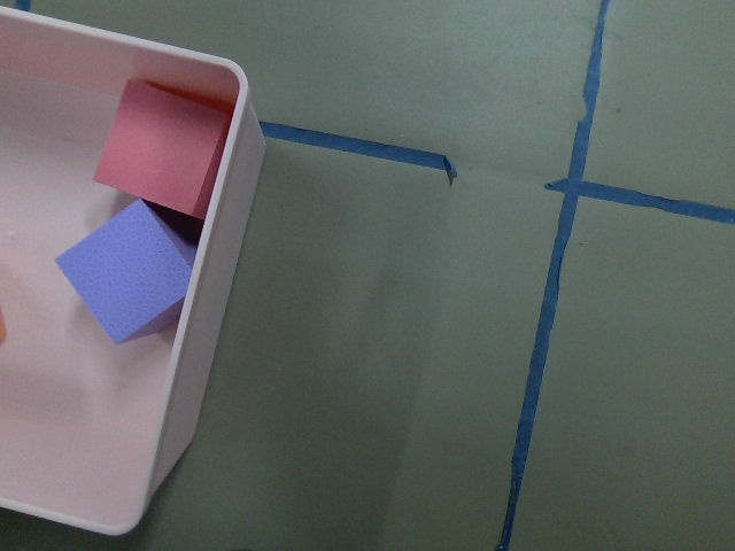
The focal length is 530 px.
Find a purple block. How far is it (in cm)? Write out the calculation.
Pixel: (129, 270)
Edges: (90, 308), (184, 240)
Span in the image = sqrt((184 - 90)^2 + (308 - 240)^2) = 116 px
Physical span: about 6.4 cm
Depth = focal length * physical span / span in the image = 530 * 6.4 / 116 = 29.2 cm
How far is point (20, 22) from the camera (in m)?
0.269
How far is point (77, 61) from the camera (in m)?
0.307
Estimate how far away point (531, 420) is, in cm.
36.3
